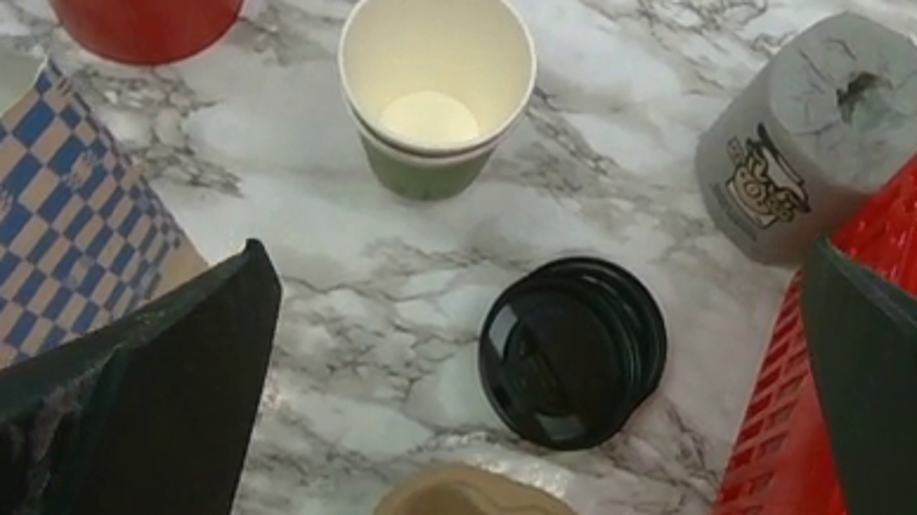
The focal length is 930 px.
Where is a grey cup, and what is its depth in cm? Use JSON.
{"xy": [816, 138], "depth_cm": 45.3}
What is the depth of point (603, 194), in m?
0.55
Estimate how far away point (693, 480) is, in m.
0.50
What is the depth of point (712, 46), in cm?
59.7
